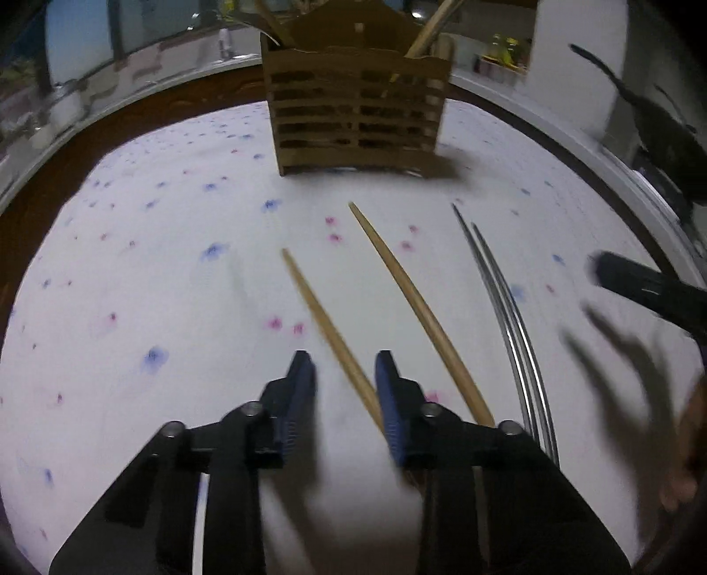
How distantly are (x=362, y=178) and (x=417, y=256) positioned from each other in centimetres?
9.8

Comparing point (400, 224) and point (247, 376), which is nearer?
point (247, 376)

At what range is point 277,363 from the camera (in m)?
0.12

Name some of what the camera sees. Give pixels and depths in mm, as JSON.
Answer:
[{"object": "flowered tablecloth", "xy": [154, 266], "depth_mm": 160}, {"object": "brown slatted utensil holder", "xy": [358, 109], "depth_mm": 182}]

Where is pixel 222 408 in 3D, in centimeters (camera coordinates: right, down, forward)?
(-5.5, 5.5, 10.9)

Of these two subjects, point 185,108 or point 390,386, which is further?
point 185,108

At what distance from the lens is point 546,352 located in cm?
12.6

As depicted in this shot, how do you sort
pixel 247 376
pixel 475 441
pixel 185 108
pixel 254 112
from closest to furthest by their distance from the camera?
pixel 475 441 → pixel 247 376 → pixel 254 112 → pixel 185 108

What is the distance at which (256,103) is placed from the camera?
0.40 meters

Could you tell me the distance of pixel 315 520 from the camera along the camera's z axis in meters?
0.08

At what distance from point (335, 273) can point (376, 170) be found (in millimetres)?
128

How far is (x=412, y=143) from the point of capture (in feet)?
0.68

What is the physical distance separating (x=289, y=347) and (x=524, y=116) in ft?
2.01

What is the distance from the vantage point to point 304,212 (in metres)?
0.19

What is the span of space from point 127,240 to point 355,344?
20.6 cm

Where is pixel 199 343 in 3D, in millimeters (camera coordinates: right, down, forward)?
(-74, 28, 128)

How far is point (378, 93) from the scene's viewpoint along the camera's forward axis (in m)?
0.17

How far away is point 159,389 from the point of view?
0.365ft
